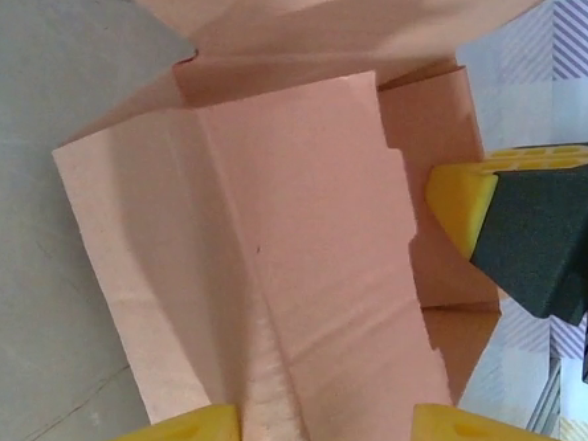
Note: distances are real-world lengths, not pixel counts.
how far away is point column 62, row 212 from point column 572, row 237 15.5 centimetres.
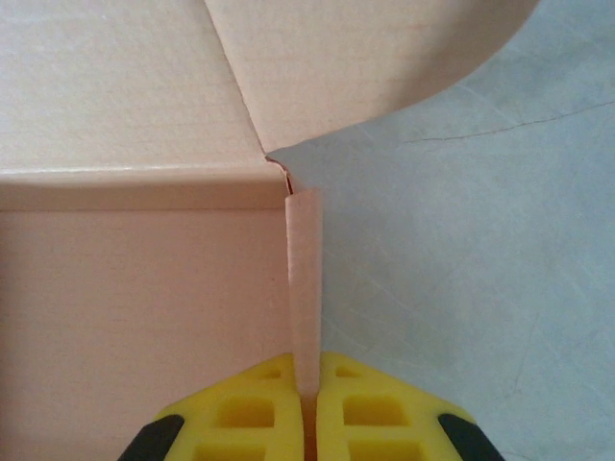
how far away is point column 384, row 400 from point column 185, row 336 6.8 centimetres.
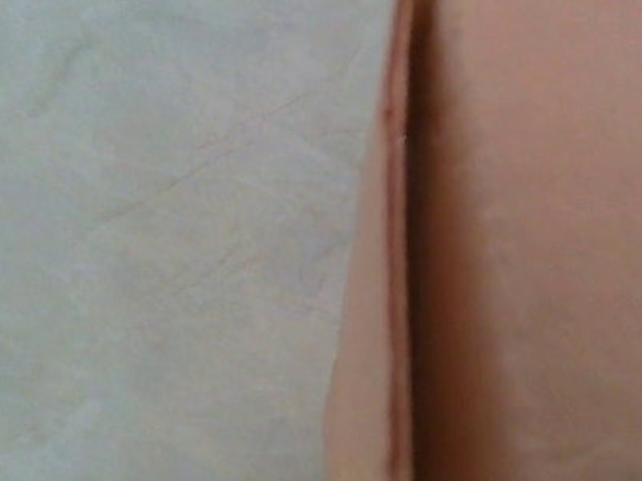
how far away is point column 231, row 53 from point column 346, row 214 7.9 centimetres.
